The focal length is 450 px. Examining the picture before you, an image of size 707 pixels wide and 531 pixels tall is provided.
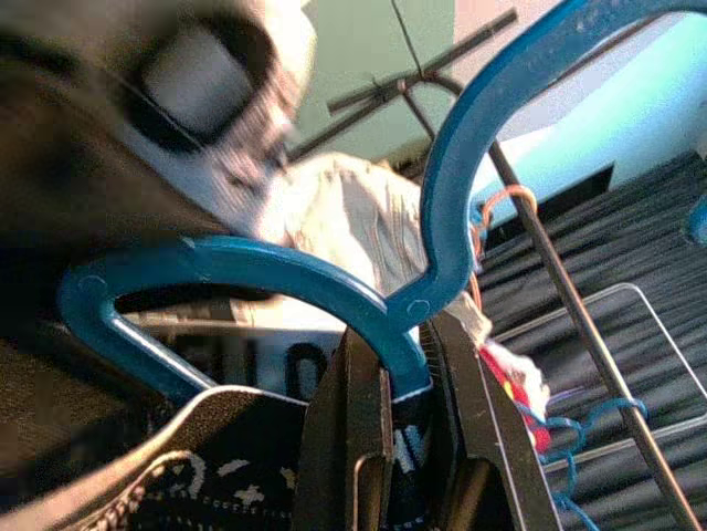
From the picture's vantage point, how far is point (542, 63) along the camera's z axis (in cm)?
6.3

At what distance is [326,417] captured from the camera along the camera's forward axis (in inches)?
2.84

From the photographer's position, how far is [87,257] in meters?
0.09

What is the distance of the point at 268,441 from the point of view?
88 millimetres

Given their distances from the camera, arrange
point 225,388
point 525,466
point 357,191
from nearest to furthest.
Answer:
1. point 525,466
2. point 225,388
3. point 357,191

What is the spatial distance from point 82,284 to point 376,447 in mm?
65

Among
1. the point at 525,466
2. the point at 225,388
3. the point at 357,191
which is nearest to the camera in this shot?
the point at 525,466

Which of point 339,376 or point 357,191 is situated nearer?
point 339,376

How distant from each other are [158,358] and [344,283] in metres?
0.05

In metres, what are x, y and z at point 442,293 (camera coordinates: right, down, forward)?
(0.016, 0.006, 0.080)

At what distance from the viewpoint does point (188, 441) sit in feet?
0.28

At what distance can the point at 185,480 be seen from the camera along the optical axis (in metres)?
0.09

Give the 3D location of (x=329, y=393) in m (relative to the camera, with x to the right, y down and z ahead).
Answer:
(-0.004, 0.022, 0.074)

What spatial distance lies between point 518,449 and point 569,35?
5.9cm

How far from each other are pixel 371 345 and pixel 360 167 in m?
0.44

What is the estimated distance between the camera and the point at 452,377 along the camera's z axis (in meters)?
0.08

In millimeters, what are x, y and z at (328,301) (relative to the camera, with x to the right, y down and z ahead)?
(-4, 7, 76)

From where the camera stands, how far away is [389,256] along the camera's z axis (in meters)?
0.51

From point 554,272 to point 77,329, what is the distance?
493mm

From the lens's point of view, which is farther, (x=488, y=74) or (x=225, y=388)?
(x=225, y=388)

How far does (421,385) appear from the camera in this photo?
8.5cm

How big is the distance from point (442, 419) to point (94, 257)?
72 millimetres
